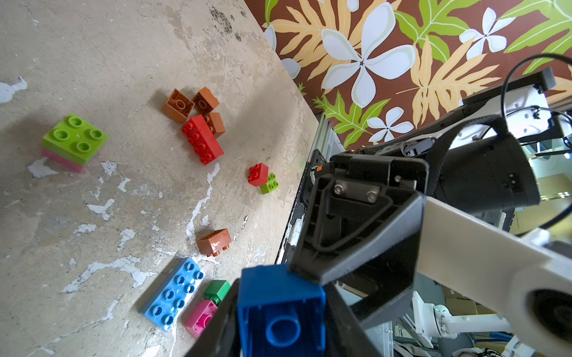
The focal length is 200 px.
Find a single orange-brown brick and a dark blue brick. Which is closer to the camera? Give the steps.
Single orange-brown brick: pixel (215, 243), depth ≈ 26.2 cm
Dark blue brick: pixel (282, 308), depth ≈ 7.5 cm
Depths: 7.5 < 26.2
Closer to the camera: dark blue brick
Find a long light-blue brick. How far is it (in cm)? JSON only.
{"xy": [173, 294], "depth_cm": 21.8}
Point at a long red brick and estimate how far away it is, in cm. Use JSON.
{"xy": [203, 144], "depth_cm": 29.3}
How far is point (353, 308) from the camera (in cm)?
10.6
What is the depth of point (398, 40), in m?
0.551
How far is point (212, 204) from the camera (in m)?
0.308
